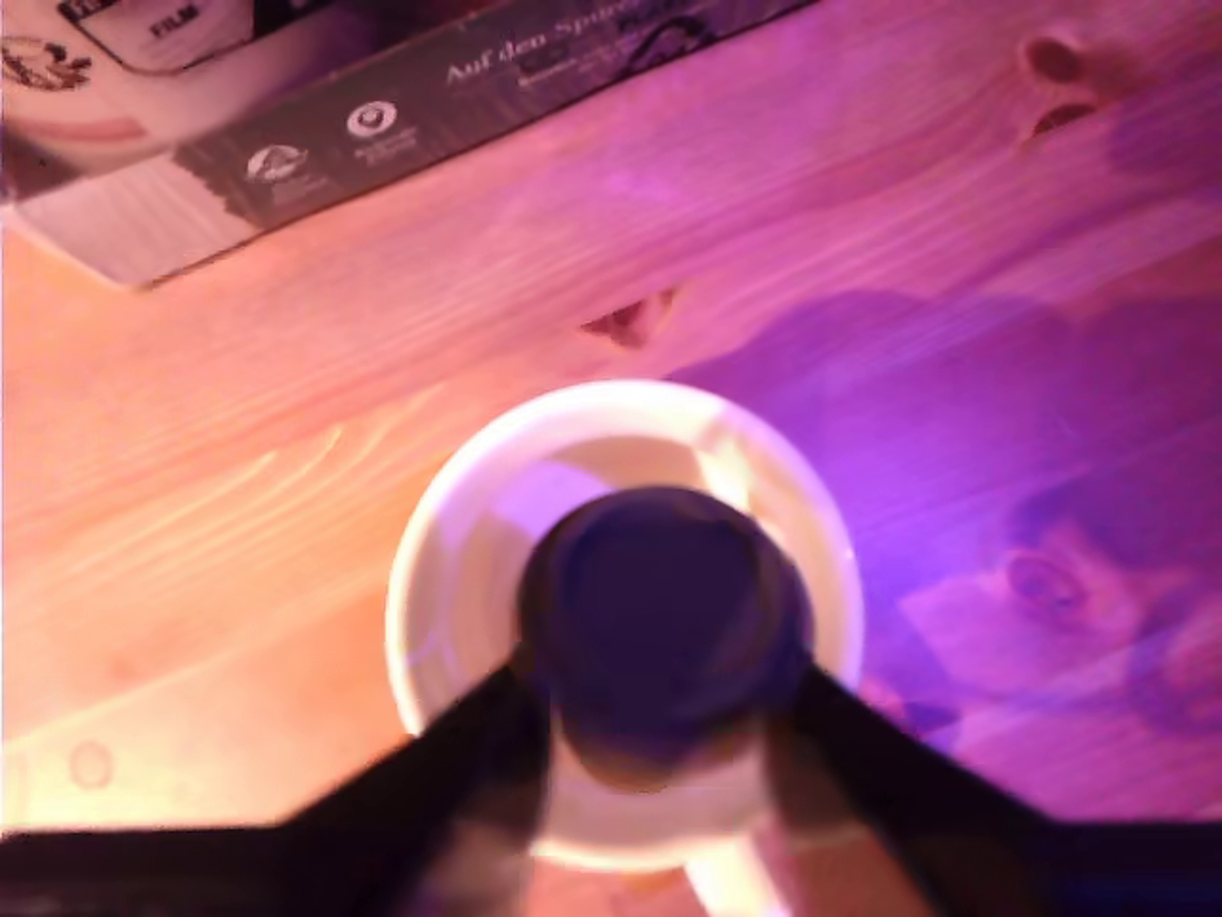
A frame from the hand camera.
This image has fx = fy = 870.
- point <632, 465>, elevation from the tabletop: 8.0 cm.
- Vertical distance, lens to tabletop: 23.9 cm.
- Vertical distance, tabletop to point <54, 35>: 9.5 cm.
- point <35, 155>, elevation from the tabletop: 6.1 cm.
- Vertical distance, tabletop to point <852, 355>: 0.0 cm.
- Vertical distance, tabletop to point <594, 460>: 8.1 cm.
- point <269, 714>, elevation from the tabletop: 0.0 cm.
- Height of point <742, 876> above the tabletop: 8.4 cm.
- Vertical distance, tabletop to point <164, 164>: 5.0 cm.
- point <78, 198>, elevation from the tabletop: 5.0 cm.
